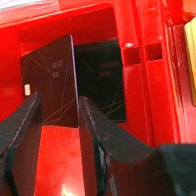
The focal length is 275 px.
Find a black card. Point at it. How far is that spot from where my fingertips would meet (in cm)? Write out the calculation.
Where the fingertips would meet: at (57, 102), depth ≈ 14.9 cm
Black card: at (50, 76), depth ≈ 19.2 cm
Forward = object depth − fingertip depth = 19.2 − 14.9 = 4.3 cm
Right of the fingertips ≈ -0.6 cm
Down from the fingertips ≈ -1.3 cm
Straight-line distance = √(forward² + right² + down²) = √(4.3² + (-0.6)² + (-1.3)²) = 4.5 cm
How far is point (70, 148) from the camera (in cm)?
21.2
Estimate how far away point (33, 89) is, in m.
0.209
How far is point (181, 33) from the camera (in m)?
0.171
